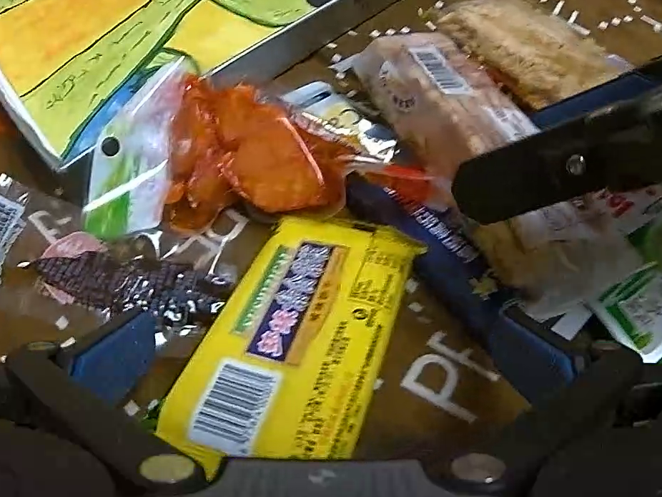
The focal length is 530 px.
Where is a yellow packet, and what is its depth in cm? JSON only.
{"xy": [282, 375], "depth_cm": 13.3}
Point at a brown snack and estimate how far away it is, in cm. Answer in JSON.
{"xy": [535, 55], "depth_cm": 22.7}
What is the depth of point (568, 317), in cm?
16.9
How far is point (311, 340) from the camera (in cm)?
14.3
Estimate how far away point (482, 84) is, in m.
0.203
